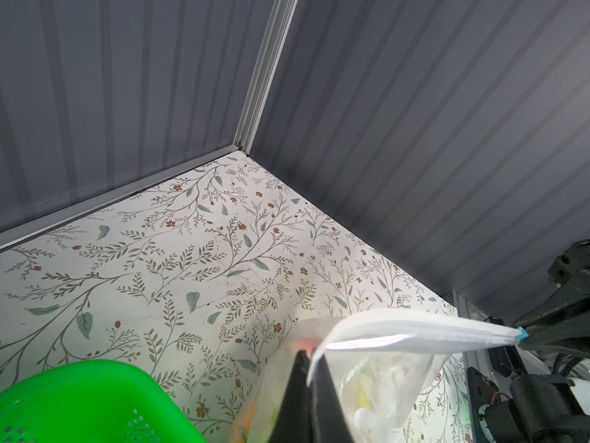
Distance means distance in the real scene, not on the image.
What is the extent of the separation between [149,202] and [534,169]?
752 millimetres

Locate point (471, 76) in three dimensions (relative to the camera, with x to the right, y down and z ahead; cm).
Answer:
(34.4, -26.3, 46.5)

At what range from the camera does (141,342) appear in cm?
31.3

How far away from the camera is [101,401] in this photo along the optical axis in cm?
21.2

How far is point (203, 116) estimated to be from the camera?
56.5 centimetres

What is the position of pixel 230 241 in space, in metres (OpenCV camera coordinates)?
(-0.119, 0.035, 0.471)

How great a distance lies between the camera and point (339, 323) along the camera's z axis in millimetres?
100

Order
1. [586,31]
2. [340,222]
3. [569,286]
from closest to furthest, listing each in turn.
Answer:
[569,286]
[586,31]
[340,222]

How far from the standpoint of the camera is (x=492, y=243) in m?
0.57

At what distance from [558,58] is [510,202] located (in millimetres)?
256

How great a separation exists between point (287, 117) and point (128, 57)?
377 millimetres

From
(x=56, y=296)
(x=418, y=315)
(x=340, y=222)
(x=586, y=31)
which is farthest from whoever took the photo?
(x=340, y=222)

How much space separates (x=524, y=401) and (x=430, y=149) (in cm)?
45.6

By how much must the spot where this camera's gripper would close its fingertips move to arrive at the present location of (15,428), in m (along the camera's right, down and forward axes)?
(-0.201, 0.085, 0.092)

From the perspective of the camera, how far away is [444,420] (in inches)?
15.81

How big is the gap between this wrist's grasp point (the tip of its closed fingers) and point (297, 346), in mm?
116

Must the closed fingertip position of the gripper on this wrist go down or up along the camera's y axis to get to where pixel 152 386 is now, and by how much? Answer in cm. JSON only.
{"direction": "down", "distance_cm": 7.7}

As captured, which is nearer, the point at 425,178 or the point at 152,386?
the point at 152,386

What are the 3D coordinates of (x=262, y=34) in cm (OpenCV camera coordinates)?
(-7.1, -39.8, 57.0)

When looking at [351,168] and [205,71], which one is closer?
[205,71]

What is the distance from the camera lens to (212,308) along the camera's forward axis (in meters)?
0.38

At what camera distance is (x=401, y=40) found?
48.9cm

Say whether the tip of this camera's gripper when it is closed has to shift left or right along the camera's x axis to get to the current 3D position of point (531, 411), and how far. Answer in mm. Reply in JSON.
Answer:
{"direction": "right", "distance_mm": 350}

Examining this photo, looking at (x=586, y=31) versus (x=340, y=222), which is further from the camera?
(x=340, y=222)

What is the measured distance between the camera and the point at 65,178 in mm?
385

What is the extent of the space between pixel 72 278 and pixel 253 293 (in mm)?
236

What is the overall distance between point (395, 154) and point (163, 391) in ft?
1.93
